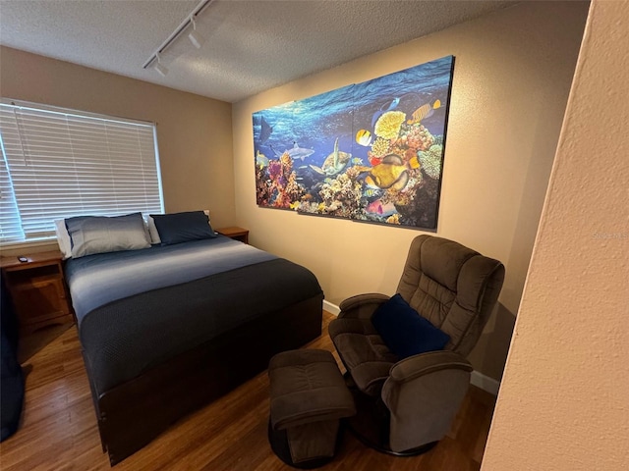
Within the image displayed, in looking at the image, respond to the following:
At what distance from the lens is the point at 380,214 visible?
2.21 m

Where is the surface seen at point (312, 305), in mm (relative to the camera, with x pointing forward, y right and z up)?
(2197, -21, -595)

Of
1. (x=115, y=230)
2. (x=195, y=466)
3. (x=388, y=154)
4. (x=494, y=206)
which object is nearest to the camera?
(x=195, y=466)

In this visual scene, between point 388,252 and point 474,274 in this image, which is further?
point 388,252

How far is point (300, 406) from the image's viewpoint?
1.22 metres

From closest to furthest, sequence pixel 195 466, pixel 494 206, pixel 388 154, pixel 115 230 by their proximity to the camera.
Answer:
pixel 195 466 → pixel 494 206 → pixel 388 154 → pixel 115 230

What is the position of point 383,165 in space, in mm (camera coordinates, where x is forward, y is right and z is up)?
(2119, 566, 574)

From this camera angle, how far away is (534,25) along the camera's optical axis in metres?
1.44

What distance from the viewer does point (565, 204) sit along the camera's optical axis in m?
0.38

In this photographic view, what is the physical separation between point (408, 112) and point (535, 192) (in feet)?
3.24

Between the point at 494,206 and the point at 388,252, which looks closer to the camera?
the point at 494,206

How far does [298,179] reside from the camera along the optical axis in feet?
9.27

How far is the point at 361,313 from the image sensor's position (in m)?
1.85

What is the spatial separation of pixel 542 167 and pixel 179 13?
2419mm

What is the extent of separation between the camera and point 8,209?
92.4 inches

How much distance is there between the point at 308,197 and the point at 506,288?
186 cm

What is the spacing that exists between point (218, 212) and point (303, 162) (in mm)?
1664

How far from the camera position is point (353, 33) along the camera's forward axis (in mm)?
1851

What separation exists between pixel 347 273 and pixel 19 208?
10.2 feet

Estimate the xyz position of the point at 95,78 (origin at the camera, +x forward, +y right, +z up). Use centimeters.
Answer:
(258, -218, 157)

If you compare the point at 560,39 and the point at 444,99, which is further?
the point at 444,99

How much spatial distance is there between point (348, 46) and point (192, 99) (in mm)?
2175

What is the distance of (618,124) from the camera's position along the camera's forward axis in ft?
1.09
